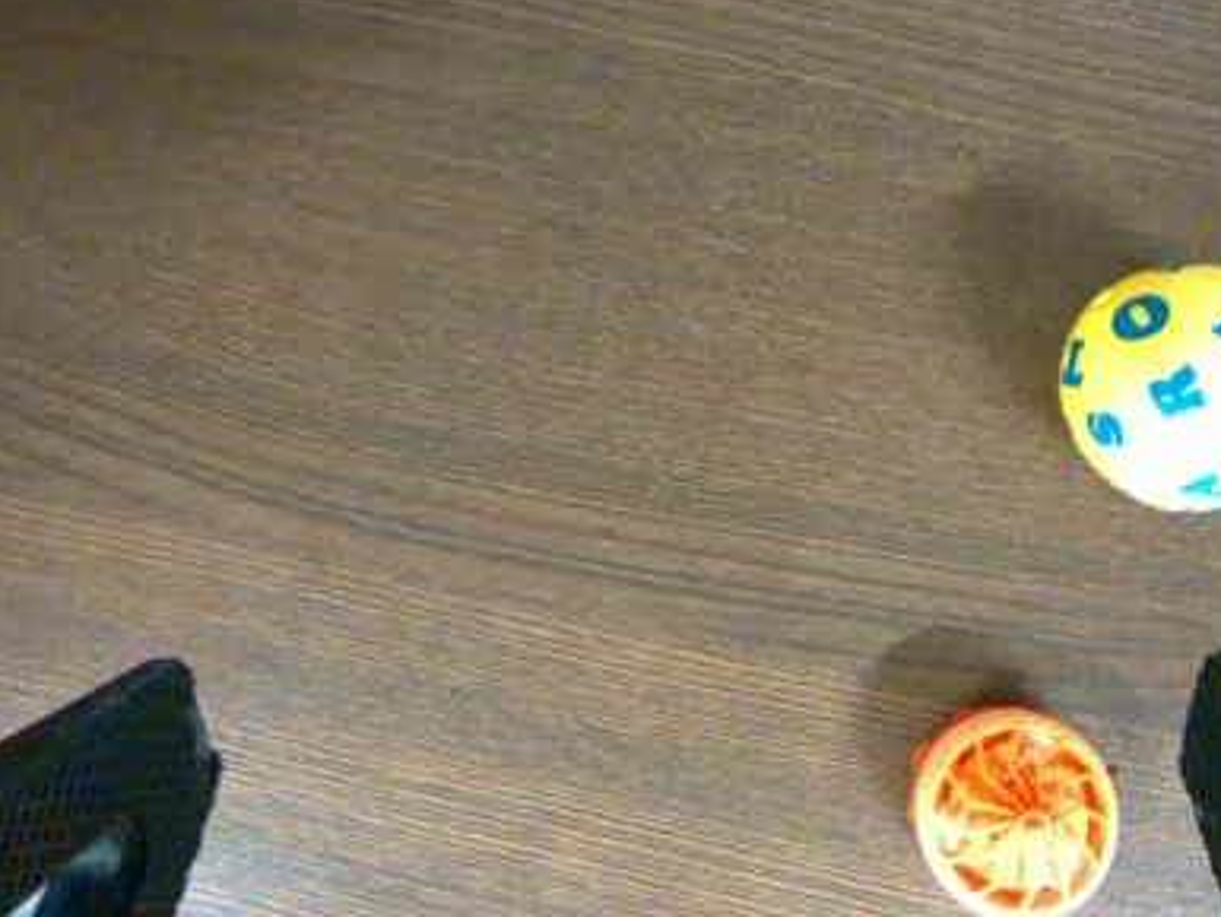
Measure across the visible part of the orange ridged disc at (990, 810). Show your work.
True size ~ 5.3 cm
Endpoints: (908, 810), (1117, 810)
Size in pixels = 1117 - 908 = 209 px
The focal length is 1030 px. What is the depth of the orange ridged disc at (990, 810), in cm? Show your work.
Depth = focal length * true size / size in pixels = 1030 * 5.3 / 209 = 26.1 cm
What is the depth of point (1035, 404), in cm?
31.2
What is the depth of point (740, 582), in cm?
30.3
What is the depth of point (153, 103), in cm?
33.9
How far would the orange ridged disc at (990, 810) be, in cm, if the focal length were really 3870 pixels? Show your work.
Depth = focal length * true size / size in pixels = 3870 * 5.3 / 209 = 98.1 cm
